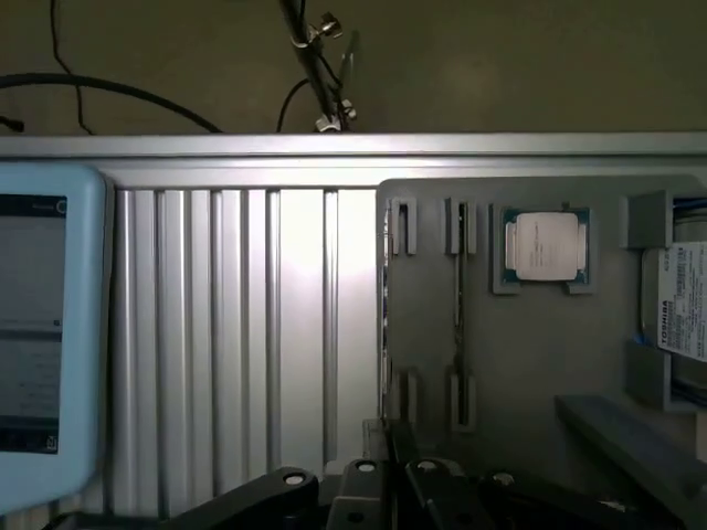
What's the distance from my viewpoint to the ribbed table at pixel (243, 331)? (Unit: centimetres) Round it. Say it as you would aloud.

Thirty centimetres.

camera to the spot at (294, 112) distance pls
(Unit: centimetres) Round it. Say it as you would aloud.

One hundred fifteen centimetres.

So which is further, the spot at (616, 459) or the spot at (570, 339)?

The spot at (570, 339).

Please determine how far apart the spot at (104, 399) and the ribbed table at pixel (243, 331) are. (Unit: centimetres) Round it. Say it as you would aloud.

Ten centimetres.

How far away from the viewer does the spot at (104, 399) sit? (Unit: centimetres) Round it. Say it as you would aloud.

Twenty-nine centimetres.

